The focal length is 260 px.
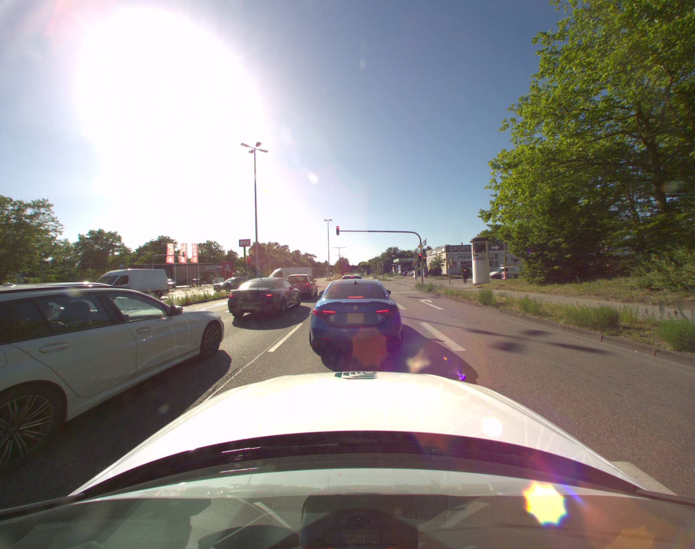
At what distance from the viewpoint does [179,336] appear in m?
4.01

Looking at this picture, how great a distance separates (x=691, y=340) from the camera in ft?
14.7

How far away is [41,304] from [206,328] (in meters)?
2.40

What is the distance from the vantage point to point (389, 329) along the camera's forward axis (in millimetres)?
4681

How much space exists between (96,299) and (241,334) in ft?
12.8

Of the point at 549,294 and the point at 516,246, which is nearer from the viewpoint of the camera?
the point at 549,294

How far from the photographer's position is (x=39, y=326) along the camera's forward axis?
3137 mm

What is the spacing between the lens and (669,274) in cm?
877

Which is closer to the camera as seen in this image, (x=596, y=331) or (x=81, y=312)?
(x=81, y=312)

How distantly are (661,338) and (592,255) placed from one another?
1169cm

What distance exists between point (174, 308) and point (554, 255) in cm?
1680

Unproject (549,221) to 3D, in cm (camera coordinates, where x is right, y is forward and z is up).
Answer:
(1026, 1358, 263)

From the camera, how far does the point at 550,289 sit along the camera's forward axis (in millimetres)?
13445

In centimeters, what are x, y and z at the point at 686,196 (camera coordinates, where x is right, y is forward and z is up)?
(1264, 983, 284)

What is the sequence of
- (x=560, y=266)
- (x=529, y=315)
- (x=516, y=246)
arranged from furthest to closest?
(x=516, y=246), (x=560, y=266), (x=529, y=315)

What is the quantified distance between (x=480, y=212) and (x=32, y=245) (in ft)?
125

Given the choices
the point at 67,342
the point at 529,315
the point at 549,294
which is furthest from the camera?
the point at 549,294

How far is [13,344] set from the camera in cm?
215

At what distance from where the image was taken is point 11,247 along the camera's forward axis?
1921cm

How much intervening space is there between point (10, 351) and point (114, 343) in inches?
33.2

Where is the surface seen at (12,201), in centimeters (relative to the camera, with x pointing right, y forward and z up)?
(-2632, 2015, 546)

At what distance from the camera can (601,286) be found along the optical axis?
37.1 feet

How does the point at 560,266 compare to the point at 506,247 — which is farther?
the point at 506,247
